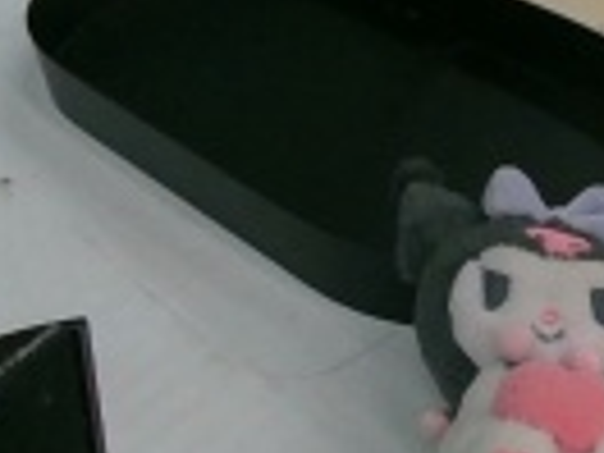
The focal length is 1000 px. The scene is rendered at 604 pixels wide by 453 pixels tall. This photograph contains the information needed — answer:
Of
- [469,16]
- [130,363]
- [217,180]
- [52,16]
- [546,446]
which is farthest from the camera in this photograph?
[52,16]

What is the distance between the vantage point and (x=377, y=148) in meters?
0.392

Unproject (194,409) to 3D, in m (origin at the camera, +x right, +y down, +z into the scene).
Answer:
(-0.031, 0.055, 0.301)

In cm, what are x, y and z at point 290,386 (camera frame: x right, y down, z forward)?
(-0.2, 4.9, 30.3)

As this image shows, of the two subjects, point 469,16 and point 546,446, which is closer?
point 546,446

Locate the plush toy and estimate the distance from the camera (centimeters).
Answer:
[533, 368], 22.6 centimeters

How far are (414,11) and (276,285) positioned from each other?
0.581 ft

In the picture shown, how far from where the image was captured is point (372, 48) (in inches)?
17.71

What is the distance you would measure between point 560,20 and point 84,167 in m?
0.194

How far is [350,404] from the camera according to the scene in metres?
0.293

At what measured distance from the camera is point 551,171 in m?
0.366

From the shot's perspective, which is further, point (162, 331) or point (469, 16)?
point (469, 16)

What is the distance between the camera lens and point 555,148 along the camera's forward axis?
1.238 feet

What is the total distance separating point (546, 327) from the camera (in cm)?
24.0

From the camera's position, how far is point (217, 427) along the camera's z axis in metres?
0.294

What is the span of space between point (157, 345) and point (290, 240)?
5.3cm

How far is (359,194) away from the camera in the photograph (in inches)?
14.61

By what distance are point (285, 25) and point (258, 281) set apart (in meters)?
0.174
